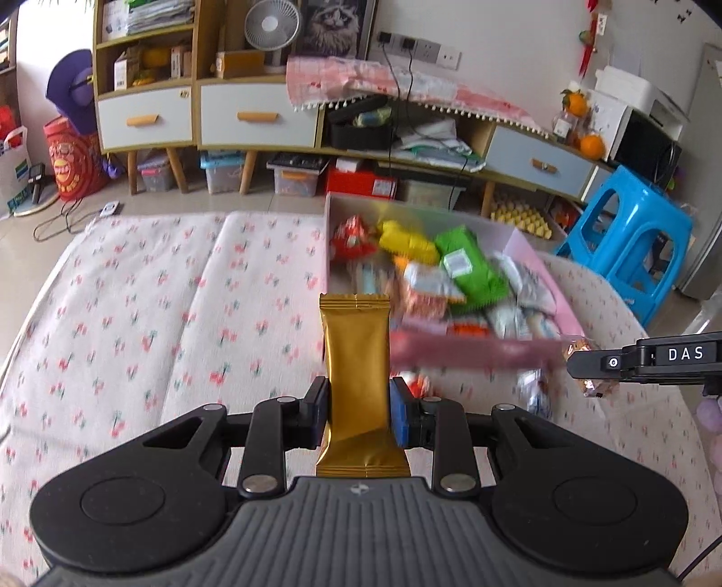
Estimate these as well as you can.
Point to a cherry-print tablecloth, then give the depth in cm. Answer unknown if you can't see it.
(135, 325), 25 cm
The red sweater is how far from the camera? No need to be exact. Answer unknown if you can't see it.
unknown
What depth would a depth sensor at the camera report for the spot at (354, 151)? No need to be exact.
96 cm
